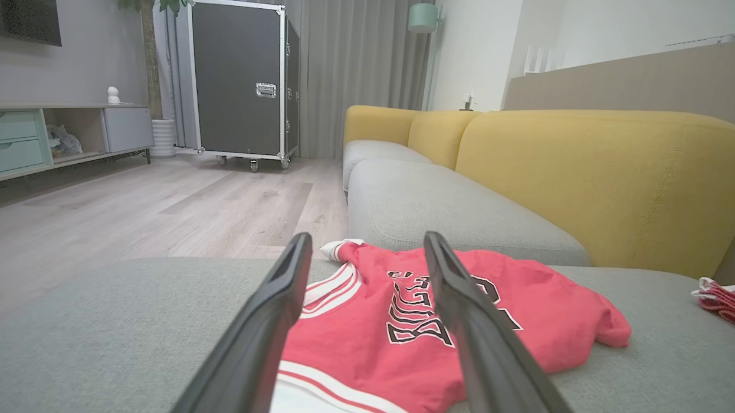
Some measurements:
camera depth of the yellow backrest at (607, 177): 0.73 m.
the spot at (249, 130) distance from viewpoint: 2.41 m.
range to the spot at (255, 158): 2.47 m.
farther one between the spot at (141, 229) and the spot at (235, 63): The spot at (235, 63).
